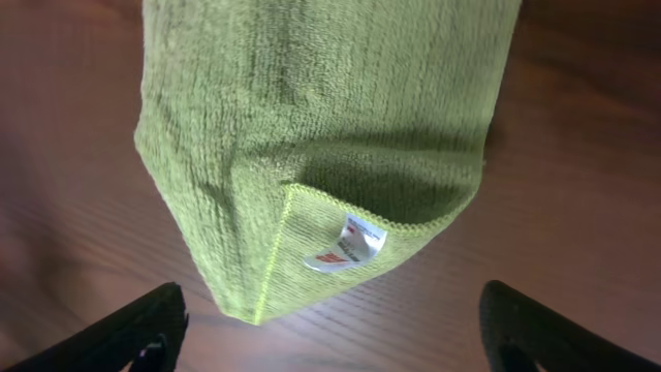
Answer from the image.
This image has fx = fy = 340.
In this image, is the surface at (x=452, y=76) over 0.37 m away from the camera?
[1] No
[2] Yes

[1]

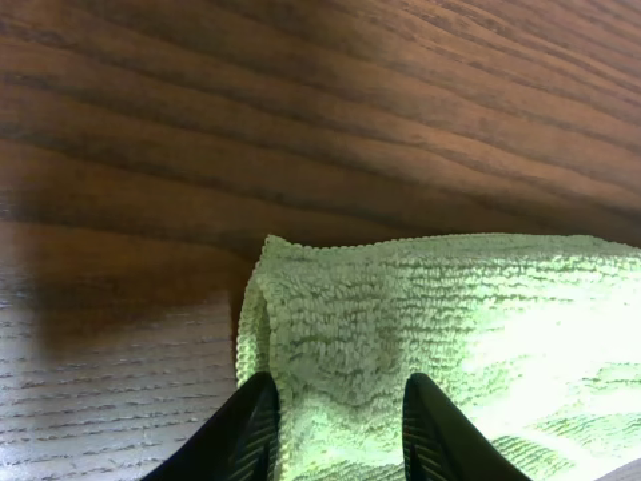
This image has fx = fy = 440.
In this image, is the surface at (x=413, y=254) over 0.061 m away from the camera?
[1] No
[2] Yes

[2]

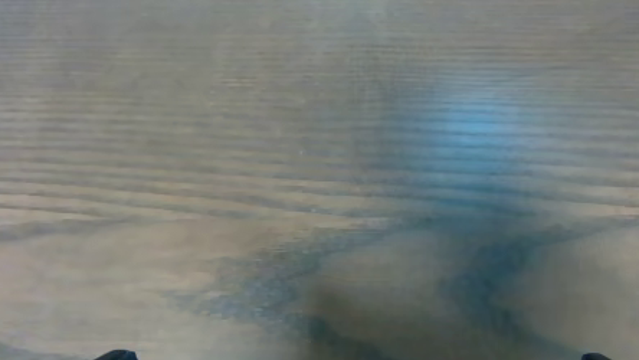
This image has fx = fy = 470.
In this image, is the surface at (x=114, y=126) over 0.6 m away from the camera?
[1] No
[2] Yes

[1]

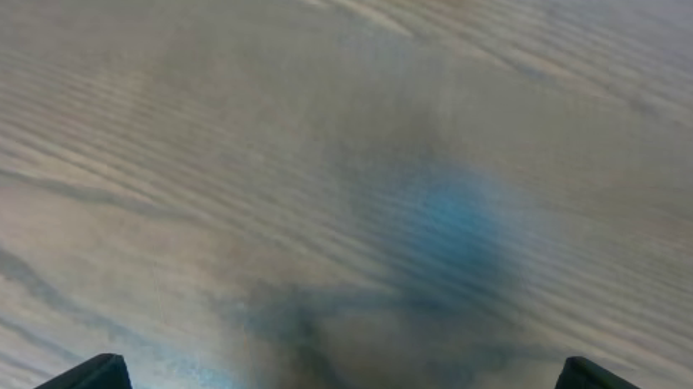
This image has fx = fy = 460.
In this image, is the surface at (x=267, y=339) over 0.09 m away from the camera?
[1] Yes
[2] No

[1]

